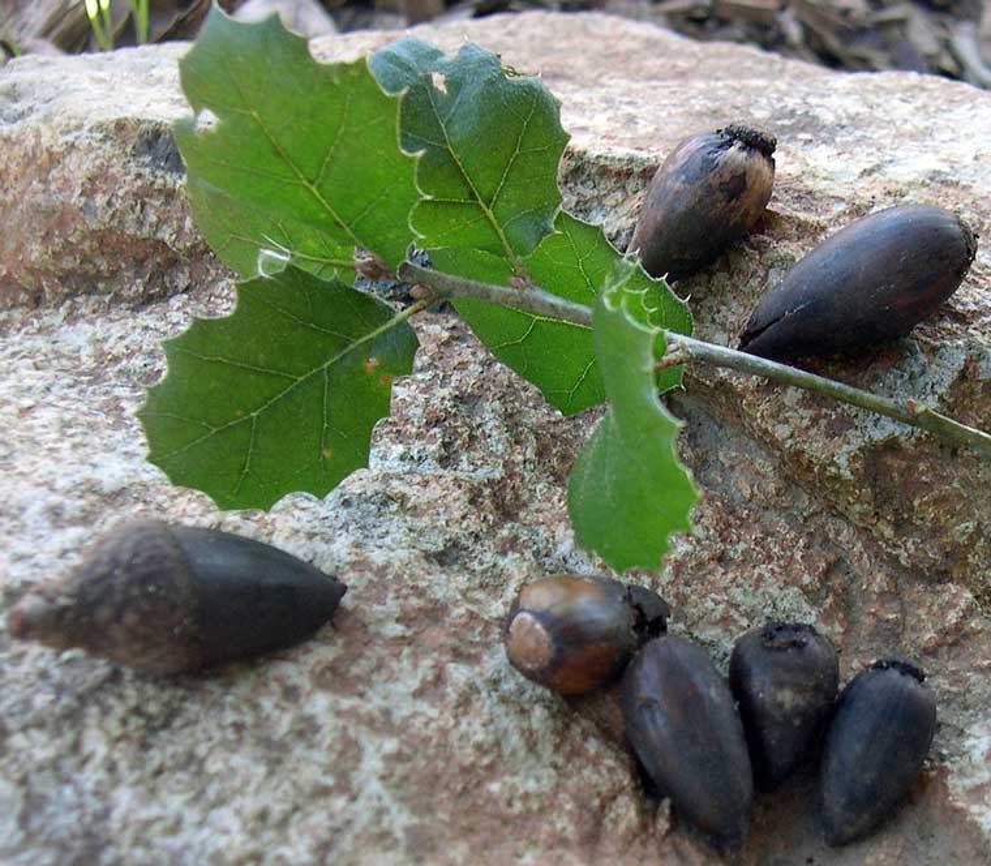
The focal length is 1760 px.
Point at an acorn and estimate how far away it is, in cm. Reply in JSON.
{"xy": [179, 600], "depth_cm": 19.4}
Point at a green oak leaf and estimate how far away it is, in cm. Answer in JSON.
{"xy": [630, 442], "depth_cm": 19.3}
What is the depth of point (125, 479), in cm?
22.7
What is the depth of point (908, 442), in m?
0.232
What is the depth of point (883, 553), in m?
0.235
